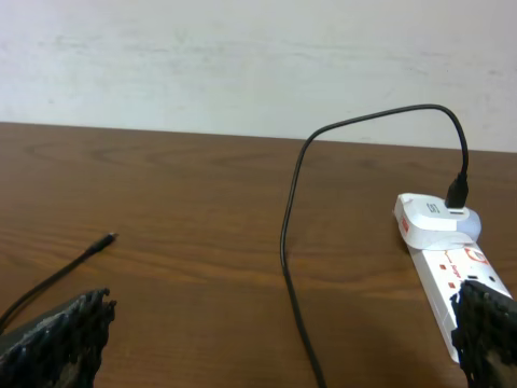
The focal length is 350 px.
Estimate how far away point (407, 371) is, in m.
0.254
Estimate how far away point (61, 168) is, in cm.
50.4
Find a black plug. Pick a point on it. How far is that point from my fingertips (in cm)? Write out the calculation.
Where the fingertips would meet: at (271, 321), depth ≈ 9.5 cm
Black plug: at (456, 197), depth ≈ 34.7 cm
Ahead = object depth - fingertip depth = 34.7 - 9.5 = 25.2 cm
Right of the fingertips ≈ 18.4 cm
Down from the fingertips ≈ -3.0 cm
Distance = √(ahead² + right² + down²) = √(25.2² + 18.4² + (-3.0)²) = 31.3 cm
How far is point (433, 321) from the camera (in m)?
0.293
